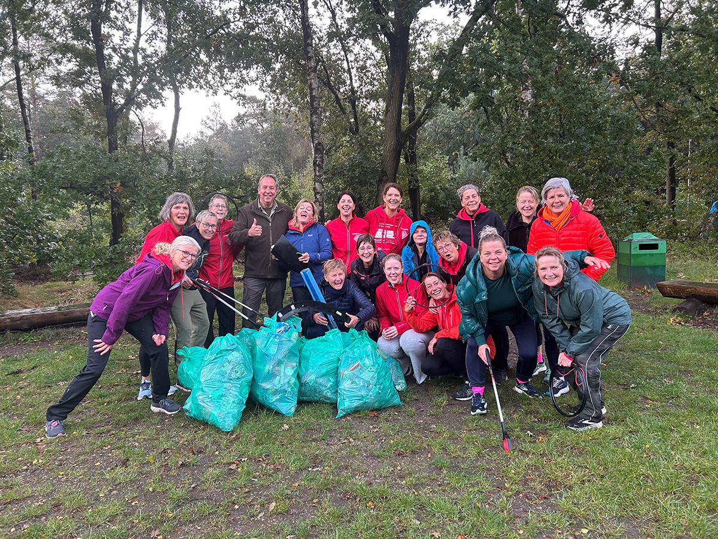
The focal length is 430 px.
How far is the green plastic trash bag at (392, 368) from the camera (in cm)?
396.5
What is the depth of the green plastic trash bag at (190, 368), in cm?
357.4
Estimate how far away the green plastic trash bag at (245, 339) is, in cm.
369.3
